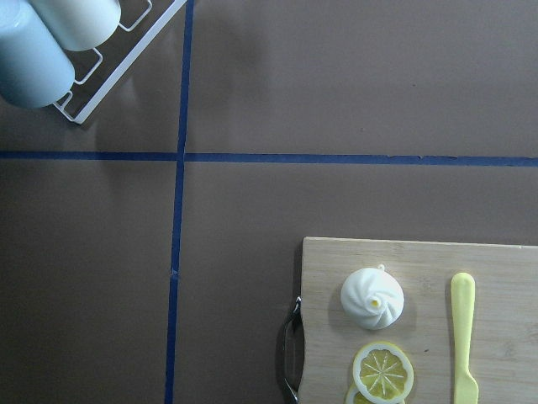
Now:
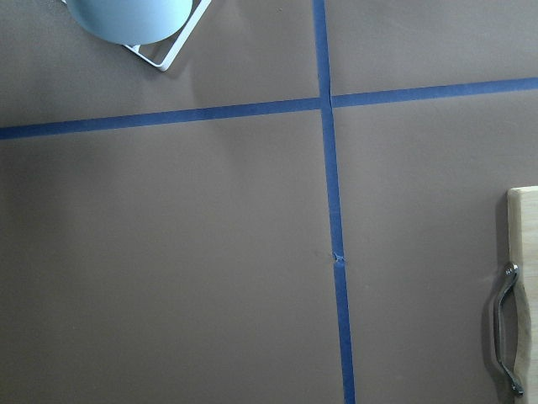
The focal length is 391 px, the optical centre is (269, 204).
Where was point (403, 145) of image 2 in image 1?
[230, 194]
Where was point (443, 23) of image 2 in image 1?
[269, 110]
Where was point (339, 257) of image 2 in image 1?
[174, 272]
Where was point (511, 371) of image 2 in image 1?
[294, 389]
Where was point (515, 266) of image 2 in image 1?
[299, 298]
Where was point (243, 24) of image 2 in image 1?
[134, 99]
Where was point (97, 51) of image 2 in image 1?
[41, 108]
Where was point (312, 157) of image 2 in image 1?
[165, 195]
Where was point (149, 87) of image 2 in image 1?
[68, 134]
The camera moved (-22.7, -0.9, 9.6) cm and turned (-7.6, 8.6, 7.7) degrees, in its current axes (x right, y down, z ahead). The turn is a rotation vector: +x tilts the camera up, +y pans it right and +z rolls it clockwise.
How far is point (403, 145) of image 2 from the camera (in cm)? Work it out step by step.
Same point in image 1: (230, 194)
Lens distortion: small
Corrected for the turn = (230, 194) rotated by (7.6, -8.6, -7.7) degrees = (164, 150)
Shift in x = 164 − 403 = -239 px
Pixels from centre = 164 − 269 = -105 px
Depth = (focal length × move right − pixels from centre × move ahead) ÷ shift = (391 × (-22.7) − (-105) × 9.6) ÷ (-239) = (-8875.7 − (-1008)) ÷ (-239) = -7867.7 ÷ (-239) = 32.9 cm
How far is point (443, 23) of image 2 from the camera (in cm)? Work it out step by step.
Same point in image 1: (269, 110)
Lens distortion: small
Corrected for the turn = (269, 110) rotated by (7.6, -8.6, -7.7) degrees = (192, 56)
Shift in x = 192 − 443 = -251 px
Pixels from centre = 192 − 269 = -77 px
Depth = (focal length × move right − pixels from centre × move ahead) ÷ shift = (391 × (-22.7) − (-77) × 9.6) ÷ (-251) = (-8875.7 − (-739.2)) ÷ (-251) = -8136.5 ÷ (-251) = 32.4 cm
